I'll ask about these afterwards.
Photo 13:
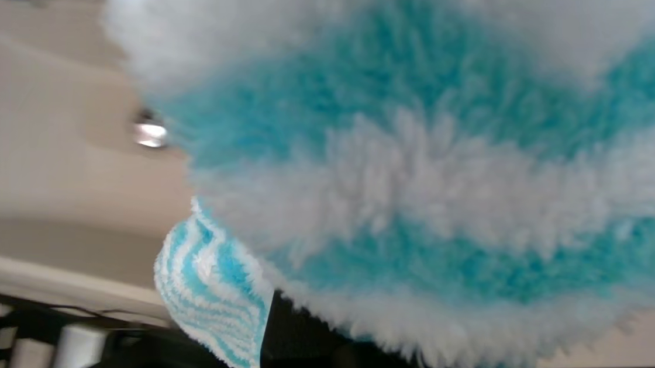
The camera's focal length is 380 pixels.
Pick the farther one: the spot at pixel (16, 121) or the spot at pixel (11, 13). spot at pixel (16, 121)
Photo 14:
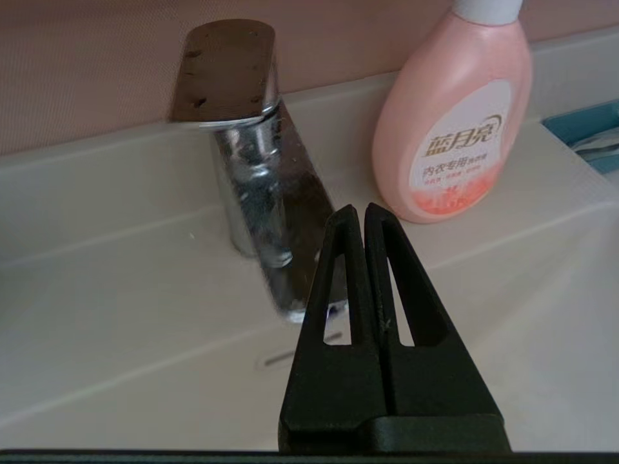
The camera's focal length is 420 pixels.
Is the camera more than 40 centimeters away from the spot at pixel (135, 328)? nope
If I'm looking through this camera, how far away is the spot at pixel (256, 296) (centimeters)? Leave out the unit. 28.0
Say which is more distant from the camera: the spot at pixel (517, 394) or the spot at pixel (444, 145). spot at pixel (517, 394)
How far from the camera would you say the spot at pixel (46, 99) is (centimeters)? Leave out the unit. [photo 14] 23.4
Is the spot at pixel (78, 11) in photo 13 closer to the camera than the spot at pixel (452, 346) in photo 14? nope
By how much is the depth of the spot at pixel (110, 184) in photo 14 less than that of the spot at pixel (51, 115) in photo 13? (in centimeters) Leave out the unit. 27.9
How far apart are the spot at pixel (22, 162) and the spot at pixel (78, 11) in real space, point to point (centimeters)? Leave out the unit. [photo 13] 25.2
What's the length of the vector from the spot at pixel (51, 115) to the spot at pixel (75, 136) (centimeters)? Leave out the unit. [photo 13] 5.1
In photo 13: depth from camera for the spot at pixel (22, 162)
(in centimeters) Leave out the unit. 54.1
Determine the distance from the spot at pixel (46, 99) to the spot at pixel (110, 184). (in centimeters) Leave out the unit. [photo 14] 6.0
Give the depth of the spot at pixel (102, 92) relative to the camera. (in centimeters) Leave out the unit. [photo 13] 55.3
